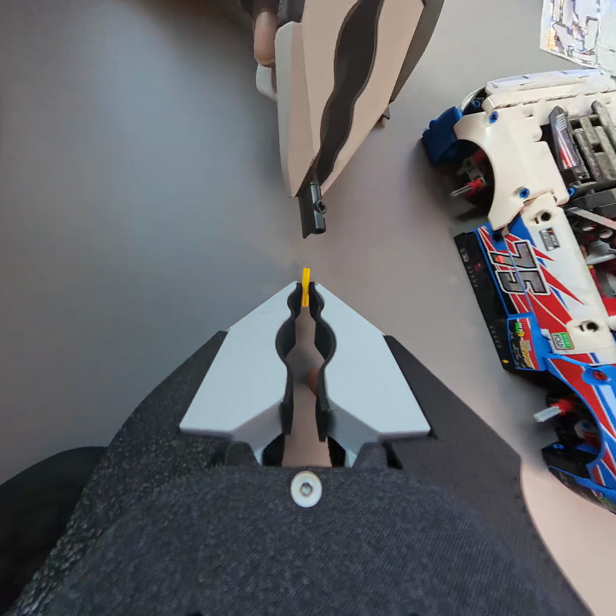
Query: More than 40 centimeters between the camera and pixel (74,1)? Return JSON.
Result: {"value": false}
Query: how far away is the black connector @ (316,208) from the camera in this shot
Give it in cm. Return JSON.
Result: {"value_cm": 13.0}
Query: I want to know how far the instruction sheet @ (573,30) is from the camera. Give it in cm. Return JSON.
Result: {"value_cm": 24.0}
Query: What distance separates pixel (251,62) from the camera in cm? Return JSON.
Result: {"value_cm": 17.8}
